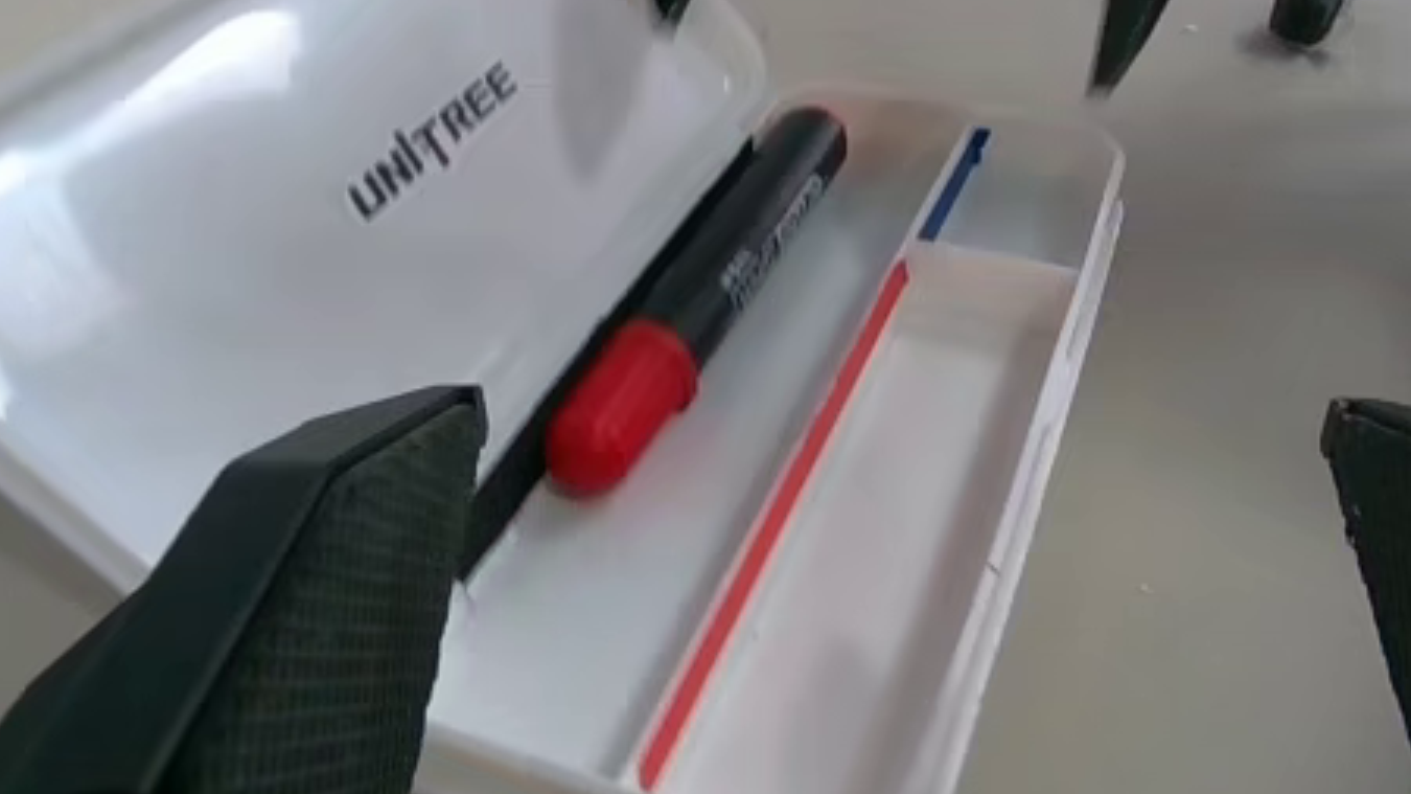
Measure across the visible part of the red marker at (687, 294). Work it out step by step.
Real span ≈ 1.8 cm
Endpoints: (661, 275), (729, 326)
Apparent span = √((729 − 661)² + (326 − 275)²) = 85 px
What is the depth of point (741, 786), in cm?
19.1
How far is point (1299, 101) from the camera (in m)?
0.356
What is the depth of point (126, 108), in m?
0.196
